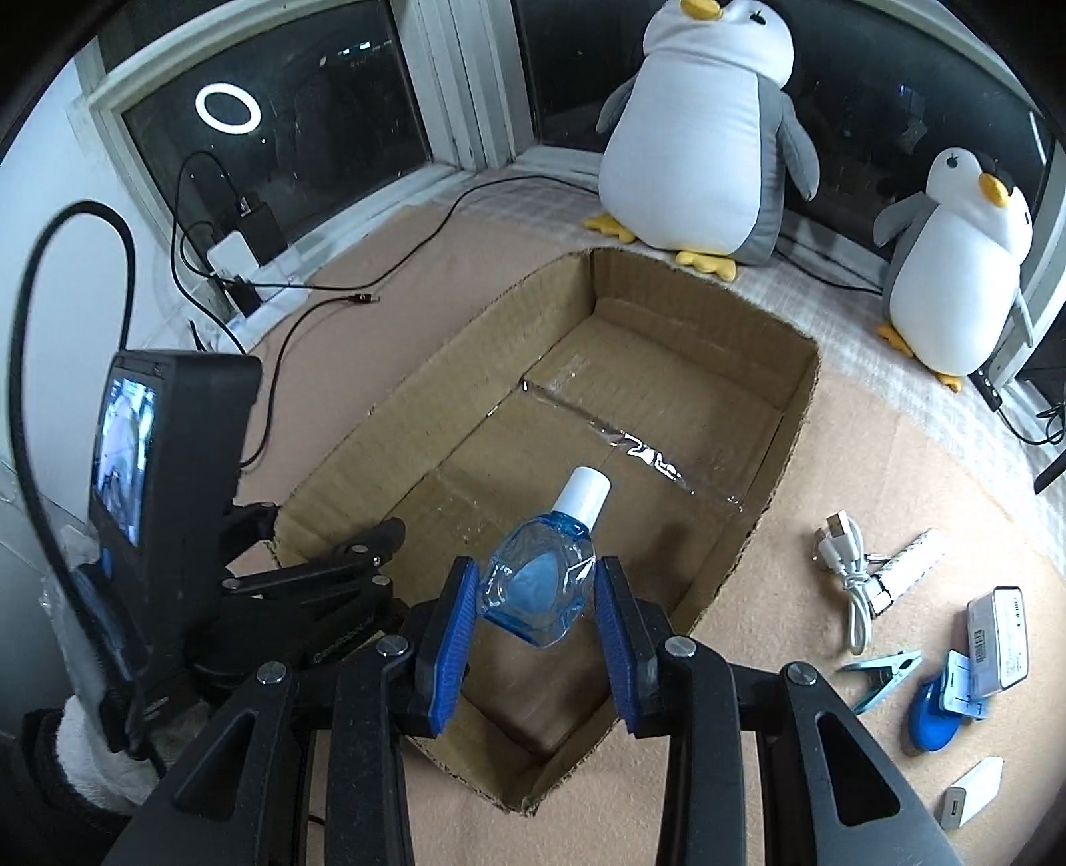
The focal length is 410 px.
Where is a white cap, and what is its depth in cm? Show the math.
Location: (583, 497)
Edges: (566, 485), (602, 505)
Size in pixels = √((602 - 566)² + (505 - 485)²) = 41 px
Real size ≈ 1.3 cm
Distance from the camera = focal length · real size / size in pixels = 410 · 1.3 / 41 = 13.0 cm
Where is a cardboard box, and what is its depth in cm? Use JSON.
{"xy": [616, 362], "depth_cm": 26.2}
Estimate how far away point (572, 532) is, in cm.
12.0
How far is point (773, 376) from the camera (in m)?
0.22
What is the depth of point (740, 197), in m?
0.26
